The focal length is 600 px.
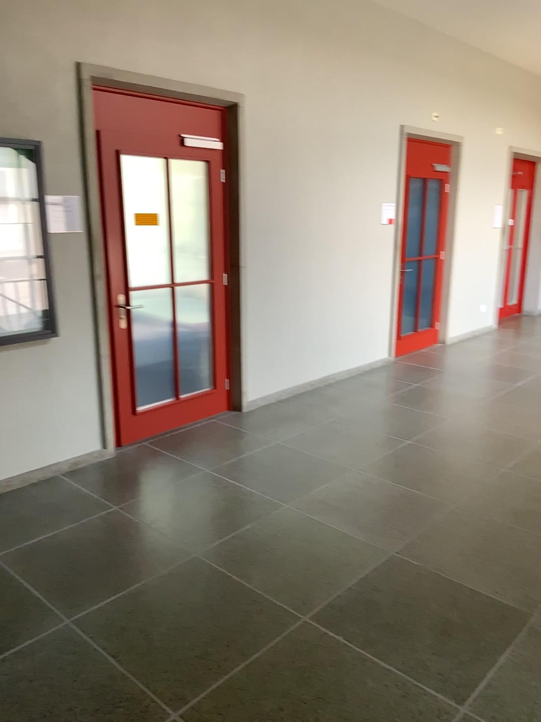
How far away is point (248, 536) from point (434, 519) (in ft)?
3.35

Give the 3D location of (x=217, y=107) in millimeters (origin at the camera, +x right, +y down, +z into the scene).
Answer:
(-382, -1791, 4379)

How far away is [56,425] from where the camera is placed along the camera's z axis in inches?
149

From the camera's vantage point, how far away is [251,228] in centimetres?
481

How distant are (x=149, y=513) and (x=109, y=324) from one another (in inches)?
51.3

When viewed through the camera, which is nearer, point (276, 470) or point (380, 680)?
point (380, 680)

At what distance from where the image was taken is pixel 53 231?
3576 mm

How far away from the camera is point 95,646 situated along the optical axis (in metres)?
2.30

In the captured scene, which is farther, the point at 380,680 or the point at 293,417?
the point at 293,417

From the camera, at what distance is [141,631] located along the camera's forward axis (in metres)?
2.37

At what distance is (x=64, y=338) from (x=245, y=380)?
167cm

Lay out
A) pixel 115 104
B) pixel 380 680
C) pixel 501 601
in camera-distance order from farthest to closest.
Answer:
pixel 115 104, pixel 501 601, pixel 380 680

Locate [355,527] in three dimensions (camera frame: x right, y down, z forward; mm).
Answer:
(454, 922, 3180)

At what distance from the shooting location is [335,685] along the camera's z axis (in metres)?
2.12

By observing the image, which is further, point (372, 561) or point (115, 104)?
point (115, 104)

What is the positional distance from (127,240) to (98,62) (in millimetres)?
1076

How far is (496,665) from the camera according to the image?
2.20m

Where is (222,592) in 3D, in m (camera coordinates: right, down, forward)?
(-0.20, 1.04, 2.62)

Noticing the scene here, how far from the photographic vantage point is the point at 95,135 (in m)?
3.70

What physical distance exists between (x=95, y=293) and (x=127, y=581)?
187cm

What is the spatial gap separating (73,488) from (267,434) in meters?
1.49

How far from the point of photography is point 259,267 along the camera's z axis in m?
4.93

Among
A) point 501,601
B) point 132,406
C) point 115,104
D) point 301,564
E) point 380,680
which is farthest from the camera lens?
point 132,406
